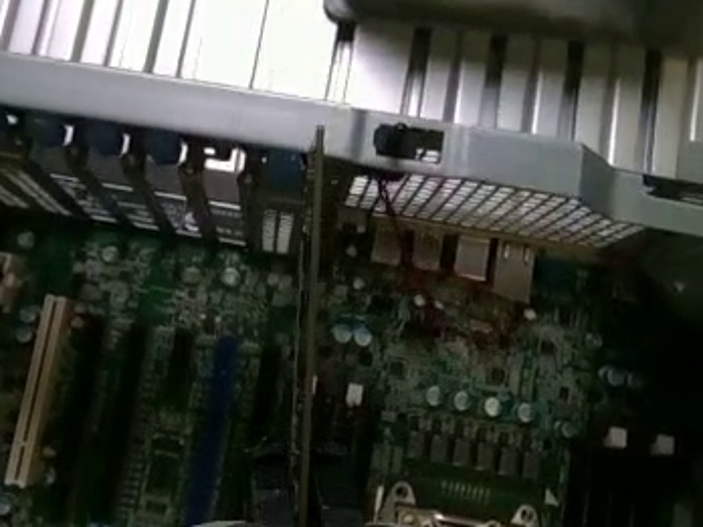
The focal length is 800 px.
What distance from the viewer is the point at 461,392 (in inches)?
14.40

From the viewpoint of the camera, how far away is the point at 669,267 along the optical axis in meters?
0.32

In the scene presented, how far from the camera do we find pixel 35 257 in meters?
0.36

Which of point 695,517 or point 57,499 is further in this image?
point 695,517

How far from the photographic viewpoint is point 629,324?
0.39 m

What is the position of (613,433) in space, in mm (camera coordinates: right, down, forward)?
(111, 73, 362)

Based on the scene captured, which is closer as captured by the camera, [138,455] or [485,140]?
[485,140]

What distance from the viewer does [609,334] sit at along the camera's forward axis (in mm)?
388

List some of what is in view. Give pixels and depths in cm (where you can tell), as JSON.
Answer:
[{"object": "motherboard", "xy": [172, 382], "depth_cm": 35.8}, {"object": "ram", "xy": [312, 326]}, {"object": "open case", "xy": [95, 81], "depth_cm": 22.6}]

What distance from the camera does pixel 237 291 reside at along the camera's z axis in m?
0.37

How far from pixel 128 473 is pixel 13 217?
133 mm

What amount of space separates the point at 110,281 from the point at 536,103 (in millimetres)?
233

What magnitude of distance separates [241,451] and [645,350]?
191 millimetres

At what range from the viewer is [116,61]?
395 millimetres

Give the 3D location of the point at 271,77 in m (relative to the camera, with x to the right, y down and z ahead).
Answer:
(-0.041, -0.096, 0.407)

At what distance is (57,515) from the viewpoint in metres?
0.34

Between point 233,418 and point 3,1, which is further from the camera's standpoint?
point 3,1

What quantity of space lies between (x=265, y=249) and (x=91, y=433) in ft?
0.38
